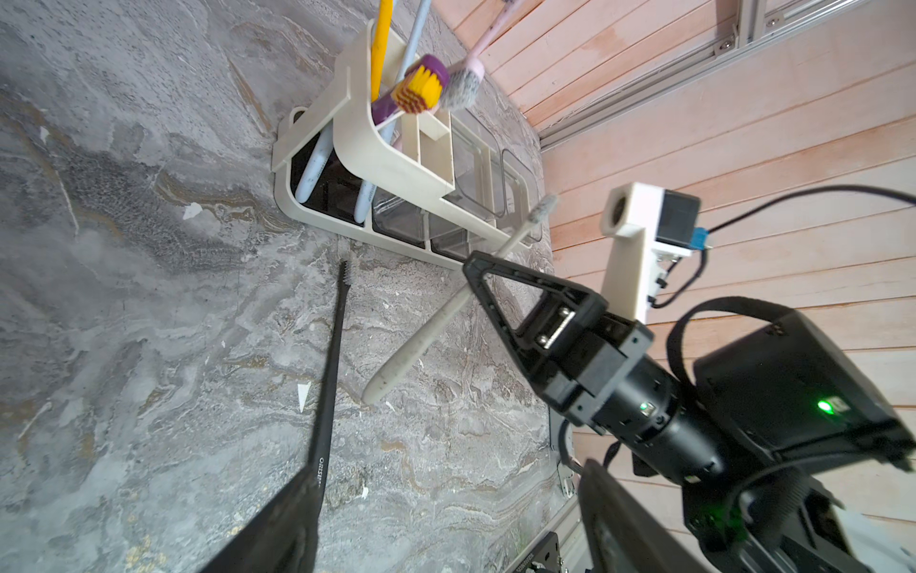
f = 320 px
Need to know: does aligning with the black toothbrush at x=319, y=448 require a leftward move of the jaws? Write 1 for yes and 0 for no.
1
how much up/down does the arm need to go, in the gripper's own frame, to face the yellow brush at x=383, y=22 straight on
Up 12.8 centimeters.
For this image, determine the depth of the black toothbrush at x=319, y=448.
23.3 centimeters.
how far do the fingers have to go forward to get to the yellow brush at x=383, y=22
13.6 centimeters.
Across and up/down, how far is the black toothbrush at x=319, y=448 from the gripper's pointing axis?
Left 9.4 centimeters; down 11.1 centimeters.
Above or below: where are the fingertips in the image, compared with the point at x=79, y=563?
Above.
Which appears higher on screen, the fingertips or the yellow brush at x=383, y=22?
The yellow brush at x=383, y=22.
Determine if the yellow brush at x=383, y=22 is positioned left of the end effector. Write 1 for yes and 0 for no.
1
